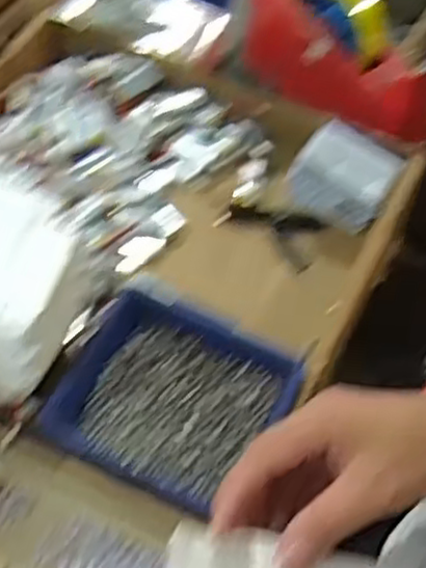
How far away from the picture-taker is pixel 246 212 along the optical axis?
653 millimetres

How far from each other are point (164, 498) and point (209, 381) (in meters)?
0.09

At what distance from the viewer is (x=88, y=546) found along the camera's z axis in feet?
1.64

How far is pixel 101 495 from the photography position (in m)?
0.50

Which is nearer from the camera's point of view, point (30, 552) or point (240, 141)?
point (30, 552)

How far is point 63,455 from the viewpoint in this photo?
49.6 cm

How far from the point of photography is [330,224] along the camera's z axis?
0.65m

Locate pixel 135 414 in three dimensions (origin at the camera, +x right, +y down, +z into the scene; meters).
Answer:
(-0.052, 0.088, 0.525)

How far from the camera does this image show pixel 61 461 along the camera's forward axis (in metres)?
0.50

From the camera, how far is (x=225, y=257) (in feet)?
2.05

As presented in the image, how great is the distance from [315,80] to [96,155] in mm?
196

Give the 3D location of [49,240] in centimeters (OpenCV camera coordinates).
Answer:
(-10.7, -2.9, 50.8)

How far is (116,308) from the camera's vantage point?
0.55 meters

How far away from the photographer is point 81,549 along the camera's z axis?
19.68 inches

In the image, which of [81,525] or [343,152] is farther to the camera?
[343,152]

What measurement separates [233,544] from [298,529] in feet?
0.10

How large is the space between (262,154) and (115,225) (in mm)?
147

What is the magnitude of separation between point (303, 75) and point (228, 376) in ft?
0.90

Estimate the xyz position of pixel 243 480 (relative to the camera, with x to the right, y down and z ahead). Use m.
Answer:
(0.014, 0.087, 0.346)

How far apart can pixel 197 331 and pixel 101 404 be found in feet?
0.27

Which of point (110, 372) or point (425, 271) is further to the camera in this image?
point (425, 271)

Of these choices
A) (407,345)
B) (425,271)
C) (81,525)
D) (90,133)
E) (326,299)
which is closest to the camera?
(81,525)

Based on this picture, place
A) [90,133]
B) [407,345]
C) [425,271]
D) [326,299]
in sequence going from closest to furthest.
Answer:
[326,299] < [90,133] < [425,271] < [407,345]
